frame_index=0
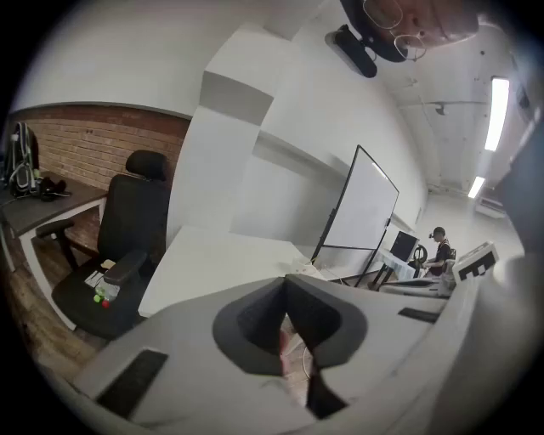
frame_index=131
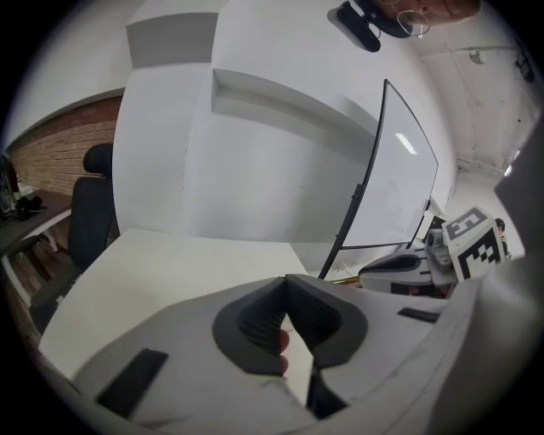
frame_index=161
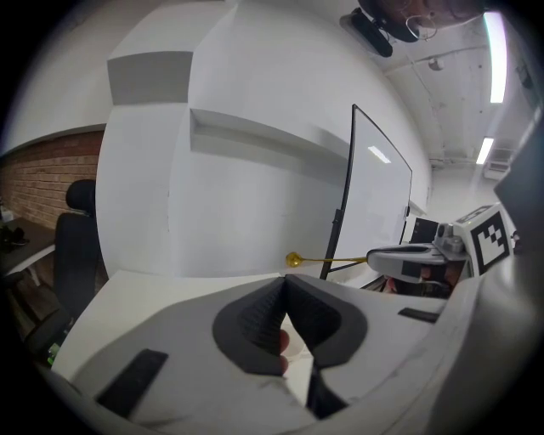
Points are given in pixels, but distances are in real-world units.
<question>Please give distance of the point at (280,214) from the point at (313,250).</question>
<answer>around 425 mm</answer>
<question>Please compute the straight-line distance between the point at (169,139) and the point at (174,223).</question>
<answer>around 329 mm</answer>
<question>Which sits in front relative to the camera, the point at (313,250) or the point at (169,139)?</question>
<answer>the point at (169,139)</answer>
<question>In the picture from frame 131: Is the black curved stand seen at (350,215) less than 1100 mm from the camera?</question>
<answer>yes</answer>
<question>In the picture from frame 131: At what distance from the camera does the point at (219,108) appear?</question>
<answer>around 472 mm</answer>
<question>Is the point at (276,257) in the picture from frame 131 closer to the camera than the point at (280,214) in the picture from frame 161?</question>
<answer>yes</answer>
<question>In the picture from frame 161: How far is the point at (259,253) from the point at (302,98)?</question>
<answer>around 911 mm</answer>
